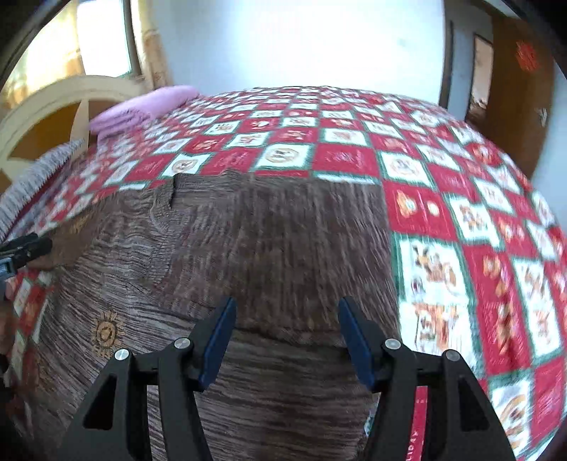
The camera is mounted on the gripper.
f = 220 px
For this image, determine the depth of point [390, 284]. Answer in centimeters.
15.9 centimetres
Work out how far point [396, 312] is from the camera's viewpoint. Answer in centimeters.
14.3 centimetres
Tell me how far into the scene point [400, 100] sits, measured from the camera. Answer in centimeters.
68.4 centimetres
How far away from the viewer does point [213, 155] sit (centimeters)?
37.3 centimetres
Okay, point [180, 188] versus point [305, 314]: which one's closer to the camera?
point [305, 314]
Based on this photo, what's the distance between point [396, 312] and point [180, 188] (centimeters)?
31.0 centimetres
